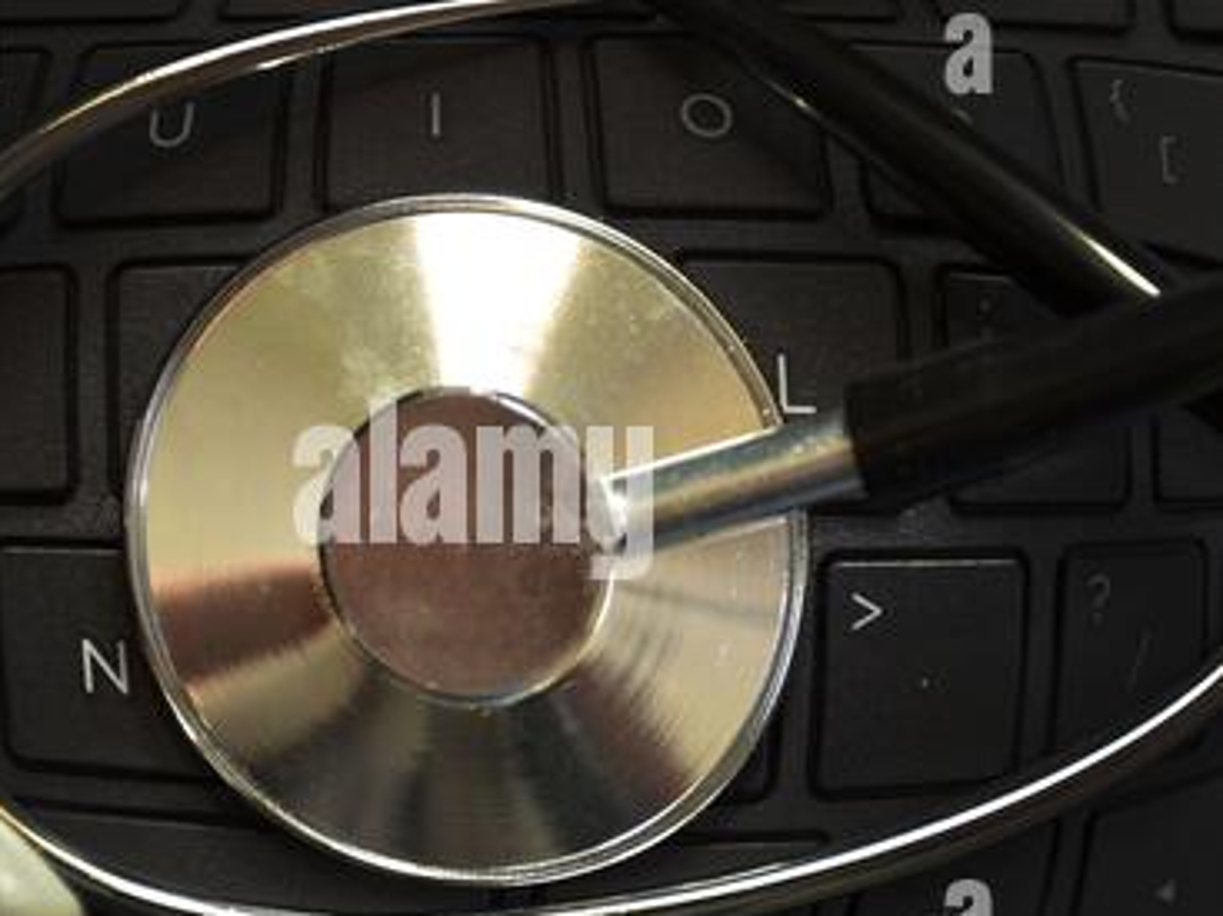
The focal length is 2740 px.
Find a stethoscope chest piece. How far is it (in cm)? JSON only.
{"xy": [454, 544], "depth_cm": 18.5}
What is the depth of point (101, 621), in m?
0.188
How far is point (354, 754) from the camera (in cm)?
18.5
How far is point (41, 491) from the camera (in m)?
0.188
